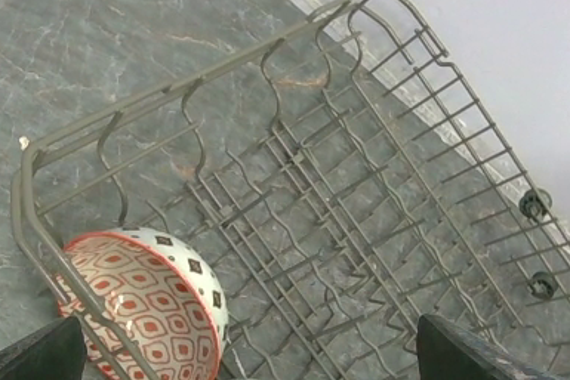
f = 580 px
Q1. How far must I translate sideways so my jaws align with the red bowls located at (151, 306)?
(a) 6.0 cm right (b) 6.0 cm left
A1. b

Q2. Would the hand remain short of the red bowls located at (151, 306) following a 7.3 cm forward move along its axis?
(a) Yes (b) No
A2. a

